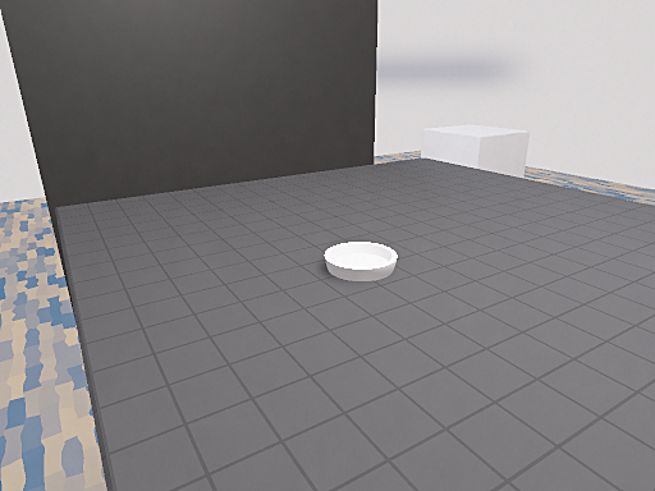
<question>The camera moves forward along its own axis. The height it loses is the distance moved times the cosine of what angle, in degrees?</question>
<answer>69</answer>
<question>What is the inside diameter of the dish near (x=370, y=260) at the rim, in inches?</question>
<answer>2.0</answer>
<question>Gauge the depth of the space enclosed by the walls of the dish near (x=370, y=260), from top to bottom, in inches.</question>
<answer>0.3</answer>
